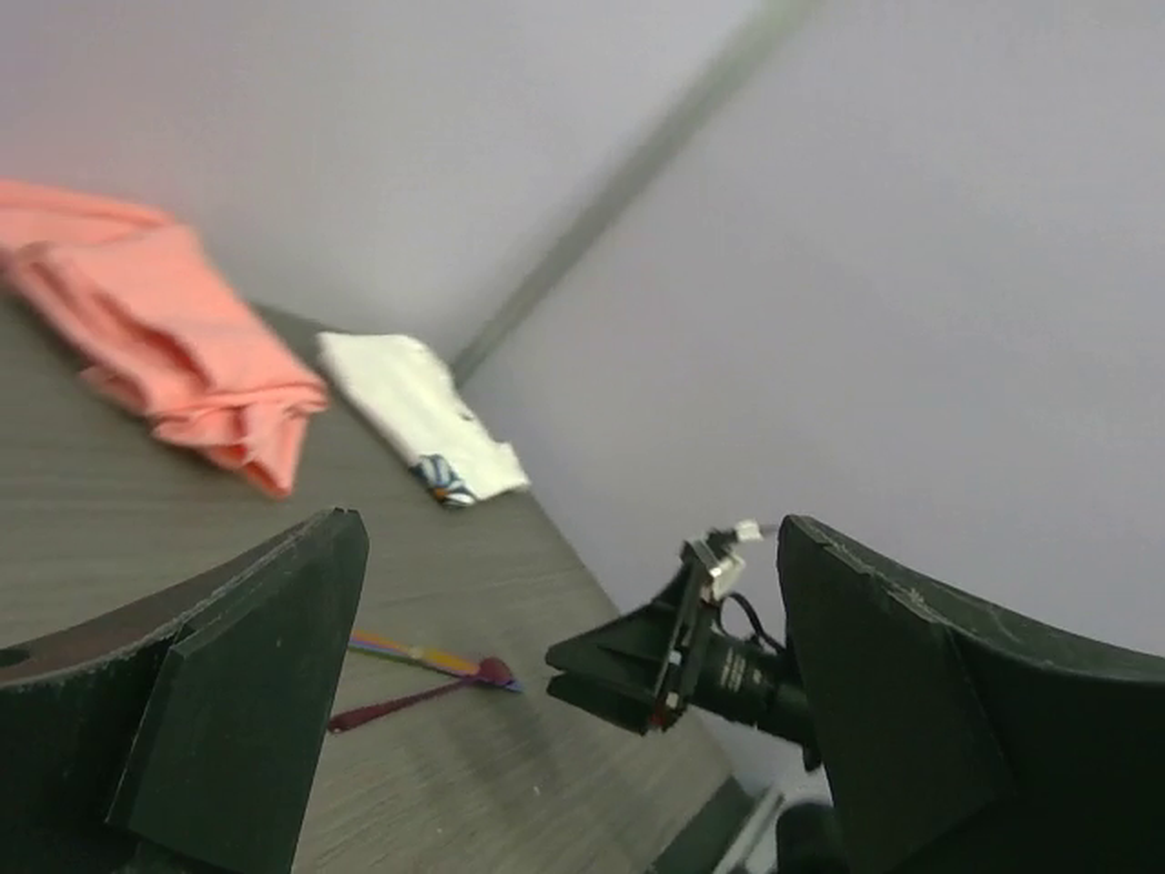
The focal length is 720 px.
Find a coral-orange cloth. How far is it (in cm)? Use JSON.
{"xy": [119, 277], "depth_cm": 55.3}
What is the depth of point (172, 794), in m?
0.079
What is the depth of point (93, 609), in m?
0.383
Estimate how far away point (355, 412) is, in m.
0.776
